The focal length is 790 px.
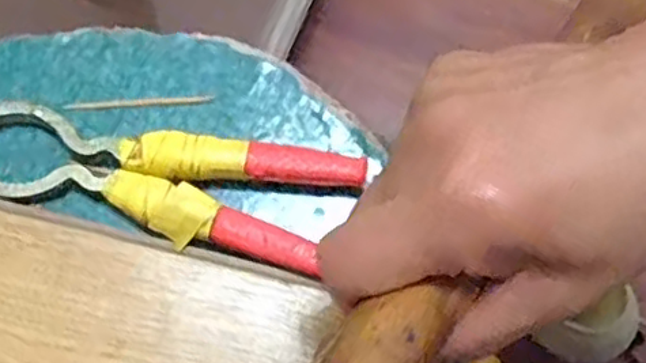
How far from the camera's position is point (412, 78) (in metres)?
0.835

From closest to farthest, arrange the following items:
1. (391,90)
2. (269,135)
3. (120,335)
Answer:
(120,335) < (269,135) < (391,90)

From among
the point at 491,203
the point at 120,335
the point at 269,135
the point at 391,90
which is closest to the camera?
the point at 491,203

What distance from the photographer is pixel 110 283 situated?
278 millimetres

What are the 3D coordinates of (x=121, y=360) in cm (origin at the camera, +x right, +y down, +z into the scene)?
(-7.0, 6.3, 27.0)

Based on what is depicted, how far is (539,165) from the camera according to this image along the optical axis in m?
0.201

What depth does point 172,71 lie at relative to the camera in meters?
0.323

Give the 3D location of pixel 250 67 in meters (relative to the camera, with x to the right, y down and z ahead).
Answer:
(-0.030, -0.047, 0.325)

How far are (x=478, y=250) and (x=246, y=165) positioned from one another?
122mm

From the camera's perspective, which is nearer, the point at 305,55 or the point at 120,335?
the point at 120,335

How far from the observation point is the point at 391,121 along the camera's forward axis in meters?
0.833

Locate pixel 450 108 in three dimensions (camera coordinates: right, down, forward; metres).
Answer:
(0.034, -0.019, 0.212)

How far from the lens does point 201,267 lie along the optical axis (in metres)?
0.285

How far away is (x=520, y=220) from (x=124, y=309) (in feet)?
0.481

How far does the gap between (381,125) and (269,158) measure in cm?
54.5

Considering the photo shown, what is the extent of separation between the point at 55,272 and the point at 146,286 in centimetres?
3.3

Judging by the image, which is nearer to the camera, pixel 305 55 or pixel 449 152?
pixel 449 152

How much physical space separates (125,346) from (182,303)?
25mm

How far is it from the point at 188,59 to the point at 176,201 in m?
0.067

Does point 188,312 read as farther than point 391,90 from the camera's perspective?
No

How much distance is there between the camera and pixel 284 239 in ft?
0.960

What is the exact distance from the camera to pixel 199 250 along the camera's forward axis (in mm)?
293

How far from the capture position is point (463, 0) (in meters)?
0.863
